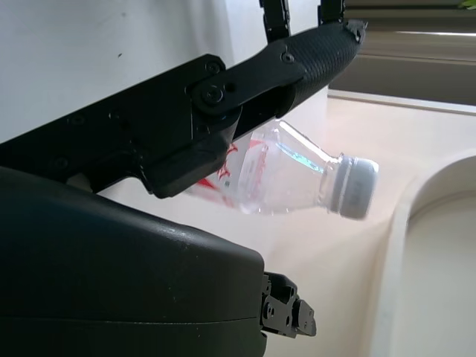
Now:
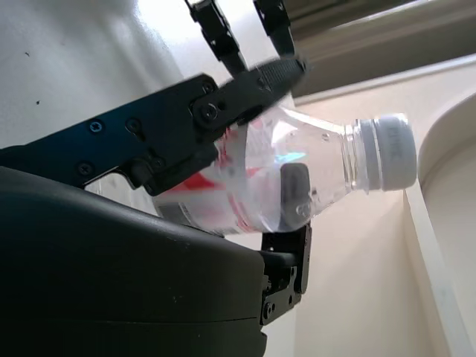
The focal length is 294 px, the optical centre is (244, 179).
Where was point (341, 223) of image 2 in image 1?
[326, 221]
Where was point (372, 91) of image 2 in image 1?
[406, 112]
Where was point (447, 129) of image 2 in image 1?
[457, 174]
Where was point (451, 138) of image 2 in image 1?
[457, 183]
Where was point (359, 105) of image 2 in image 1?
[388, 120]
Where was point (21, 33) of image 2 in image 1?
out of view
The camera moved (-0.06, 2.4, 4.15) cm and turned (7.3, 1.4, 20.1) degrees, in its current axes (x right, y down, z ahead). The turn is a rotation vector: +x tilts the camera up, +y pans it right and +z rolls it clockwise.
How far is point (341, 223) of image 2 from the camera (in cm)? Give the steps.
Match in image 1: (326, 221)
Lens distortion: small
Corrected for the turn = (326, 221) rotated by (-7.3, -1.4, -20.1) degrees = (336, 229)
Shift in y = 229 - 223 = 6 px, too small to triangulate
Depth ~ 86.7 cm
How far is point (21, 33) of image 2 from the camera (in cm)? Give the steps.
Match in image 1: out of view, so can't triangulate
Depth ~ 14.8 cm
